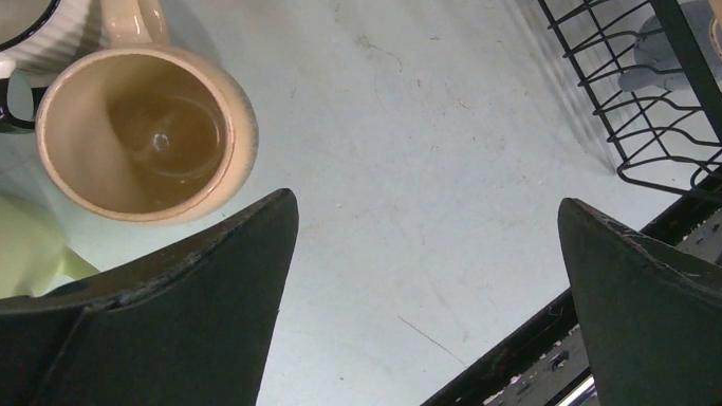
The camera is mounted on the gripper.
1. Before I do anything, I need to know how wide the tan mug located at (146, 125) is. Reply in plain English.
Just about 8.8 centimeters.
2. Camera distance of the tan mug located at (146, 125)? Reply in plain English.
The camera is 29.1 centimeters from the tan mug located at (146, 125).
